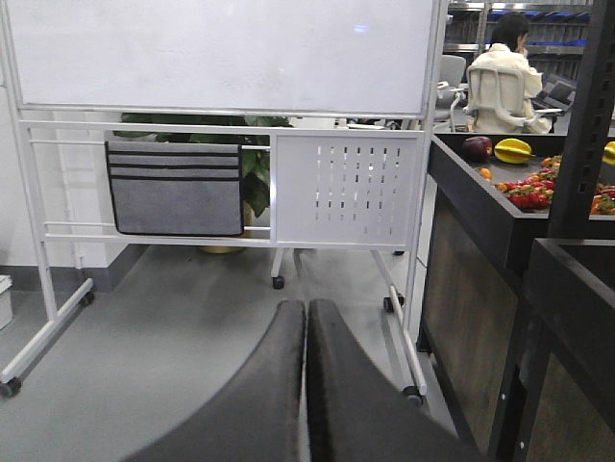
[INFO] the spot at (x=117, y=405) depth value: 1.4 metres
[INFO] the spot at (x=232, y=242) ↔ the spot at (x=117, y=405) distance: 0.6 metres
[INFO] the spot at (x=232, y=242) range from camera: 1.5 metres
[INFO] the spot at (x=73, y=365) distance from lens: 1.6 metres
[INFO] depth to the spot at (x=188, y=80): 1.3 metres
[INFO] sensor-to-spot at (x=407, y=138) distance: 1.4 metres
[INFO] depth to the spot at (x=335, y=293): 2.0 metres
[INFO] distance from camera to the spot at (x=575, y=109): 0.7 metres
